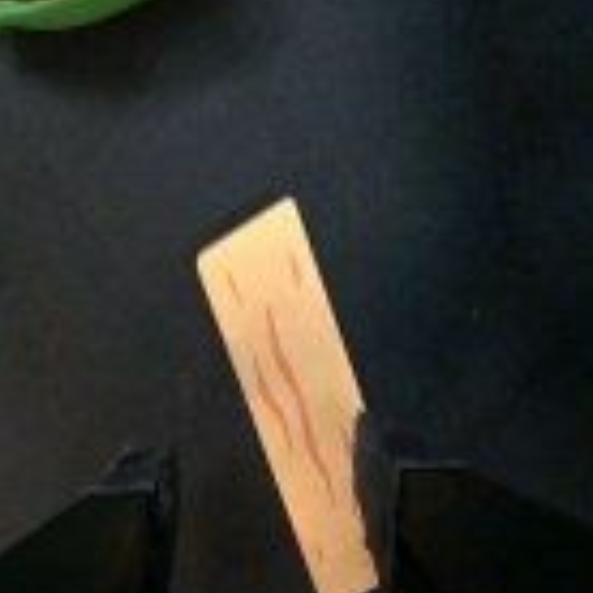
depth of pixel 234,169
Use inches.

6.2

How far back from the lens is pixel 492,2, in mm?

159

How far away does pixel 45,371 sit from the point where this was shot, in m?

0.159

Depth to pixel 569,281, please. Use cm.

16.6

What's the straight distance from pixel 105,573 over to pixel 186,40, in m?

0.099

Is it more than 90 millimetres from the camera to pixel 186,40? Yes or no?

yes

